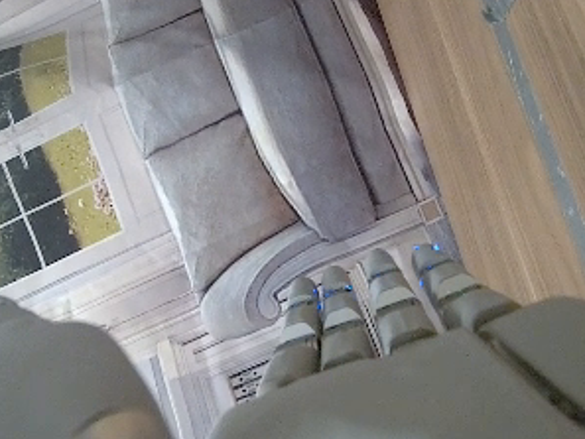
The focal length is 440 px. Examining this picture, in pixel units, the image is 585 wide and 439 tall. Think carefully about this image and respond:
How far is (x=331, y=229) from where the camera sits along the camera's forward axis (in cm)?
55.7

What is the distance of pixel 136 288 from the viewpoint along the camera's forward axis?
58.0 cm

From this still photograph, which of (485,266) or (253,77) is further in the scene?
(253,77)

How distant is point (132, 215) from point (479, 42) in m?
0.453

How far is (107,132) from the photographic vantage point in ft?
1.978

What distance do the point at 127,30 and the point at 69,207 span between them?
0.259 meters

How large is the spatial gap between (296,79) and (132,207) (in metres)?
0.271

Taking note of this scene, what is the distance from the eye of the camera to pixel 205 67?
60.5cm

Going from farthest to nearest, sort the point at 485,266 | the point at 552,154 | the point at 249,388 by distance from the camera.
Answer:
1. the point at 249,388
2. the point at 485,266
3. the point at 552,154

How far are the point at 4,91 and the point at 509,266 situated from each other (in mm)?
683

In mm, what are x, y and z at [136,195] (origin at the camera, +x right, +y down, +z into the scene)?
(-213, -28, 595)

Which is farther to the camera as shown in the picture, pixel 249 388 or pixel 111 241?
pixel 111 241

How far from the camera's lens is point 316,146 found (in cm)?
58.1

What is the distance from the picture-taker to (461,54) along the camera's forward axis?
0.385 m

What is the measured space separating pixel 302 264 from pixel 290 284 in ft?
0.090

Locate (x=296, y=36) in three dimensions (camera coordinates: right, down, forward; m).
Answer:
(0.004, -0.224, 0.608)

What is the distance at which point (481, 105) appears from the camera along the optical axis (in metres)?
0.371

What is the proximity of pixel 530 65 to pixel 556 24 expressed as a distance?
0.037 metres

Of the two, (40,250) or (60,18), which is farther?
(60,18)

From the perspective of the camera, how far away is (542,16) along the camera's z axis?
0.258 metres

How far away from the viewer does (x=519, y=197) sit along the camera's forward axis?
13.62 inches

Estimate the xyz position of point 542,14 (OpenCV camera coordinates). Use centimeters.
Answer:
(14.0, -10.5, 25.7)

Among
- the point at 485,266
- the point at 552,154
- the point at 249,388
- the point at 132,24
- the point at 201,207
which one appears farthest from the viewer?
the point at 132,24
